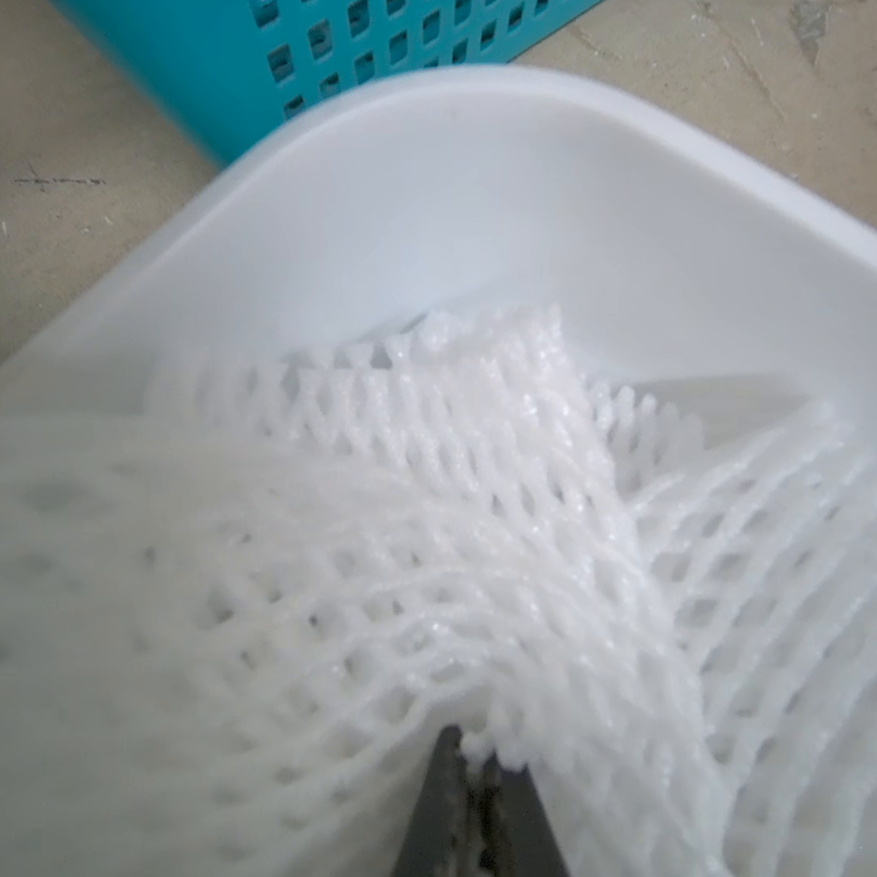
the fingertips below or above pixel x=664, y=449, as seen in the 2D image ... below
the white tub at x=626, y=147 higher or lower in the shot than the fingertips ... higher
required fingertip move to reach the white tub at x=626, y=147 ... 2.5 cm to the right; 9.0 cm up; 4.0 cm forward
